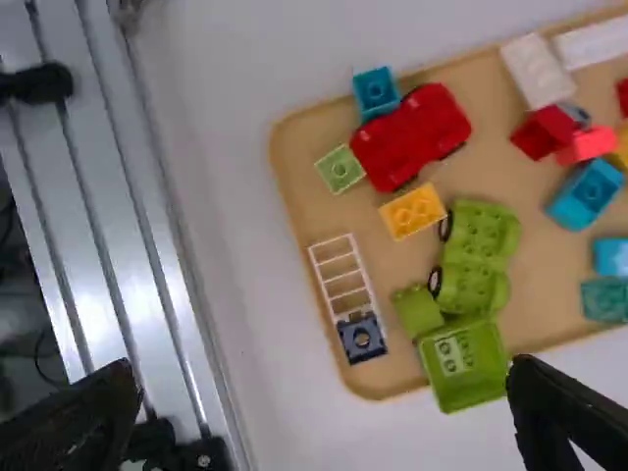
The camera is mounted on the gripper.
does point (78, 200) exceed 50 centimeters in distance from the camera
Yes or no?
no
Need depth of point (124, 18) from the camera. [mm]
337 millimeters
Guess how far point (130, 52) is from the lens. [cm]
34.9 centimeters
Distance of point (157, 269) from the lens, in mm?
330 millimeters
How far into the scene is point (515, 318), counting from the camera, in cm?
34.6 centimeters
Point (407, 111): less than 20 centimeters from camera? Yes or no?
no
